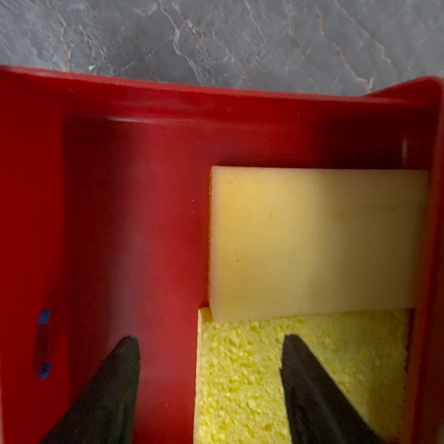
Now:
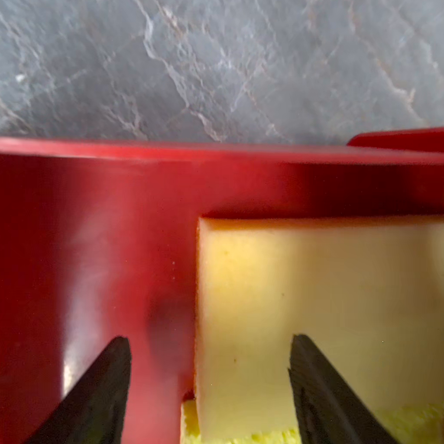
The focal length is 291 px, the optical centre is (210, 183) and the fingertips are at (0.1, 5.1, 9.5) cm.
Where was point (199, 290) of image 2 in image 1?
[211, 219]
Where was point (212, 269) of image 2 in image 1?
[220, 195]
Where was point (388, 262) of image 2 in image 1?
[348, 196]
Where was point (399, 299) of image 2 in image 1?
[357, 225]
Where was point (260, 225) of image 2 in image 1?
[255, 166]
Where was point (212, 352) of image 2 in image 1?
[221, 255]
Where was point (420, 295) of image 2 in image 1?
[374, 221]
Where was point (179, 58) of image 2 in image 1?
[197, 54]
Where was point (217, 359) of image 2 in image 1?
[224, 261]
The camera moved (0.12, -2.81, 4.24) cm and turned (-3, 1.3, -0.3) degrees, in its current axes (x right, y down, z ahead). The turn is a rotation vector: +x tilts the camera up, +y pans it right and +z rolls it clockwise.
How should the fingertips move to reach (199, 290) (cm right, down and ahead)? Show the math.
Same point in image 1: (211, 219)
Lens distortion: small
Without the rotation = (211, 219) rotated by (3, -1.3, 0.3) degrees = (204, 204)
Parallax in y = 204 - 290 = -86 px
Pixels from centre = 204 - 183 = 21 px
Depth = (focal length * move down - pixels from centre * move ahead) / parallax = (291 * (-2.81) - 21 * 4.24) / (-86) = (-817.71 - 89.04) / (-86) = -906.75 / (-86) = 10.5 cm
Right of the camera: about -0.4 cm
Down from the camera: about 3.6 cm
From the fingertips = (right, down, depth) - fingertips = (-0.4, 3.6, 10.5) - (0.1, 5.1, 9.5) = (-0.5, -1.5, 1.0) cm
Between the fingers? no
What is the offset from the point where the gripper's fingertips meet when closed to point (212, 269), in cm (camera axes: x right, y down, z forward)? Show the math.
Same point in image 1: (220, 195)
Lens distortion: small
Without the rotation = (220, 195) rotated by (3, -1.3, 0.3) degrees = (213, 180)
Parallax in y = 180 - 269 = -89 px
Pixels from centre = 180 - 183 = -3 px
Depth = (focal length * move down - pixels from centre * move ahead) / parallax = (291 * (-2.81) - (-3) * 4.24) / (-89) = (-817.71 - (-12.72)) / (-89) = -804.99 / (-89) = 9.0 cm
Right of the camera: about 0.1 cm
Down from the camera: about 2.5 cm
From the fingertips = (right, down, depth) - fingertips = (0.1, 2.5, 9.0) - (0.1, 5.1, 9.5) = (0.0, -2.6, -0.5) cm
Between the fingers? no
